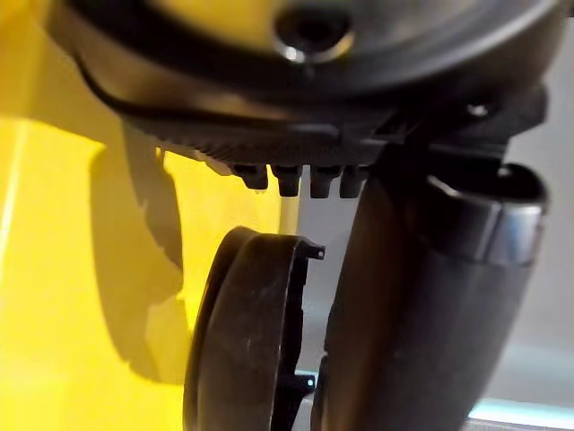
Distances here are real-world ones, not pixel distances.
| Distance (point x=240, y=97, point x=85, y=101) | 0.061 m |
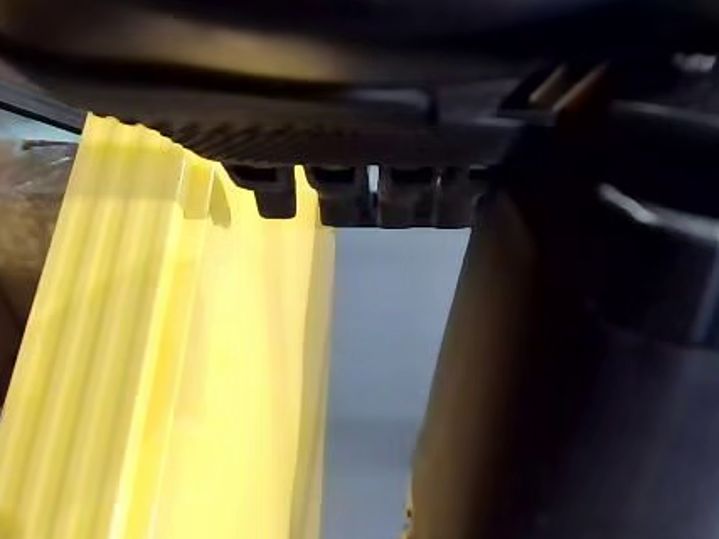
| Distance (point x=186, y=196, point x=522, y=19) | 0.159 m |
